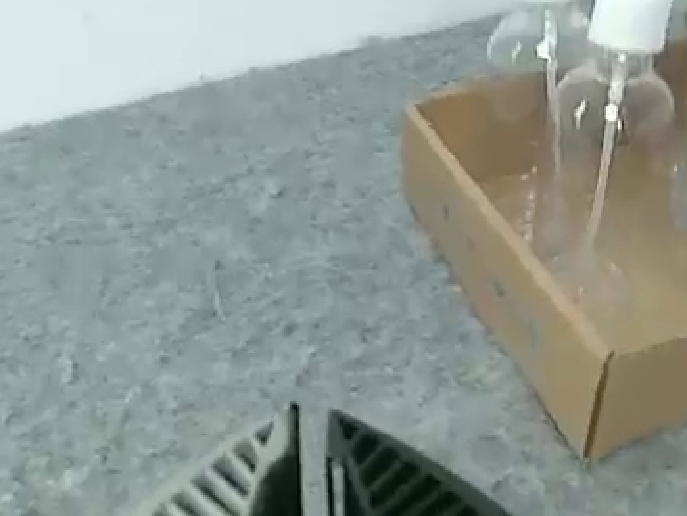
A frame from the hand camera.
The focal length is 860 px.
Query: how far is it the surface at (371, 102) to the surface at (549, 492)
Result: 25.0 centimeters
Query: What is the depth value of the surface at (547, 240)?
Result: 35.0 centimeters
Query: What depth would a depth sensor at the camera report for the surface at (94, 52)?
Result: 48.1 centimeters
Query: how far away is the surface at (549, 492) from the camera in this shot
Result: 26.0 centimeters
